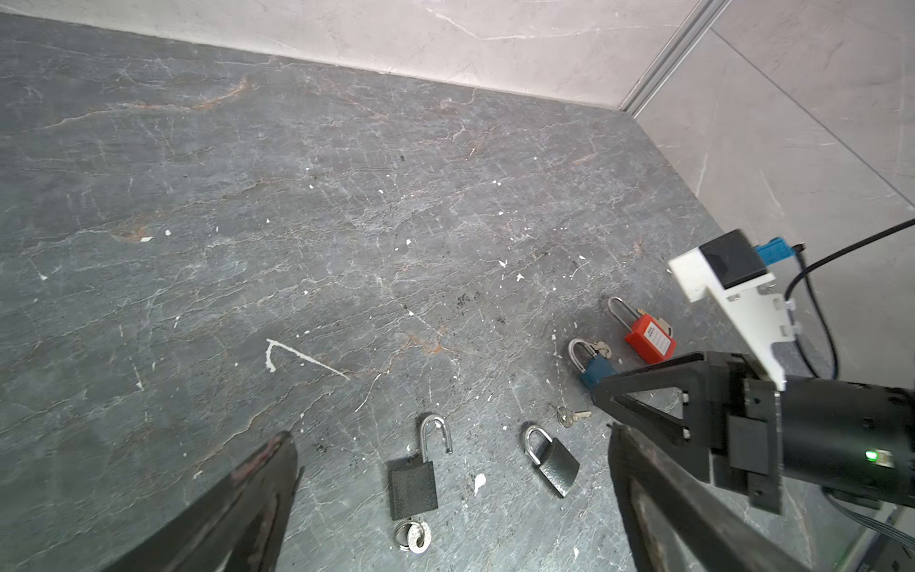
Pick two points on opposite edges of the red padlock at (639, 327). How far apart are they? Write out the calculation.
True span: about 4.4 cm
Opposite edges: (626, 341), (652, 316)
Span in pixels = sqrt((652 - 626)^2 + (341 - 316)^2) = 36 px
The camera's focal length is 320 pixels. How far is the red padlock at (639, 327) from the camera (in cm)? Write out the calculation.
Distance from the camera = focal length * true span / span in pixels = 320 * 4.4 / 36 = 39.1 cm
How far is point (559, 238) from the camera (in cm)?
43.2
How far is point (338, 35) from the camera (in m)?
0.46
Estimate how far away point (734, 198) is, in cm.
63.5
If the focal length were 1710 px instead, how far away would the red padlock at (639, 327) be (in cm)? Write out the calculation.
Distance from the camera = focal length * true span / span in pixels = 1710 * 4.4 / 36 = 209.0 cm
